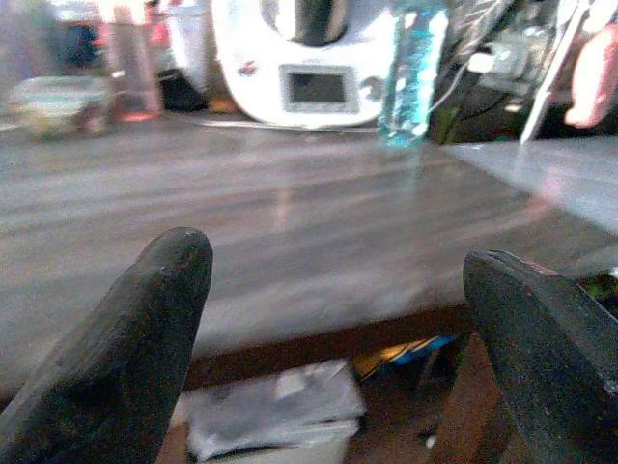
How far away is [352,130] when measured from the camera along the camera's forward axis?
0.609 meters

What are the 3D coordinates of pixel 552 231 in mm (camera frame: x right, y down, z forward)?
(215, 0, 349)

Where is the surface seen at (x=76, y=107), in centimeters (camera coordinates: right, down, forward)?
(-29.4, -15.5, 48.7)

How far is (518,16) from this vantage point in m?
0.729

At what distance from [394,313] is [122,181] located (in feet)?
0.980

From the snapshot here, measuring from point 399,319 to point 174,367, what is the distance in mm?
199

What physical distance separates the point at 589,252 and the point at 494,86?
0.525m

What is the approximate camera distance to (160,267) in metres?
0.077

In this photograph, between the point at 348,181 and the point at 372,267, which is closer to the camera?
the point at 372,267

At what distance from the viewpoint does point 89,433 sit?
0.055 meters

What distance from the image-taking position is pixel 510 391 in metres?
0.080

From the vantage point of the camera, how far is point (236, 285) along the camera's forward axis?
25.2cm

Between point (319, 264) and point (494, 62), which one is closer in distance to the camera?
point (319, 264)

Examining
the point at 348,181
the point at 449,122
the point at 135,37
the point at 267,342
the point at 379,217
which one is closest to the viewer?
the point at 267,342

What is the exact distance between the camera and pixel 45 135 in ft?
1.619

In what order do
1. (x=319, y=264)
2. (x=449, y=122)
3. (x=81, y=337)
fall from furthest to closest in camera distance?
(x=449, y=122) → (x=319, y=264) → (x=81, y=337)

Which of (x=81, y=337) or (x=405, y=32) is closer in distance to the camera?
(x=81, y=337)

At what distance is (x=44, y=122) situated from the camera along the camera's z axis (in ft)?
1.572

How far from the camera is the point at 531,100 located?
2.184 feet

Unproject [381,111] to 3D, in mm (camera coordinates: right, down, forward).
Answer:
(104, -180, 586)

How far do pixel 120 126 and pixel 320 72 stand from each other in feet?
1.011

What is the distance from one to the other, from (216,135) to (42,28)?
361 millimetres

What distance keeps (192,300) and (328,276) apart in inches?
7.26
